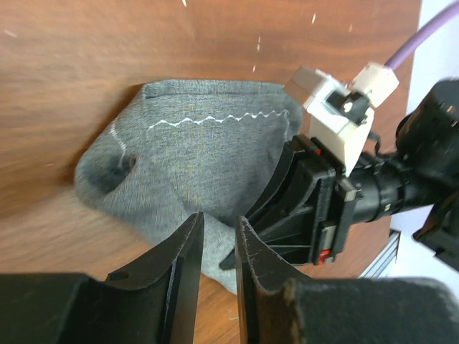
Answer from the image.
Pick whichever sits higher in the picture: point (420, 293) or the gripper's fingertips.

the gripper's fingertips

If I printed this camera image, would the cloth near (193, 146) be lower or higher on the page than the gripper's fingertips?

higher

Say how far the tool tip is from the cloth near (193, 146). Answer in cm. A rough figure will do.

9

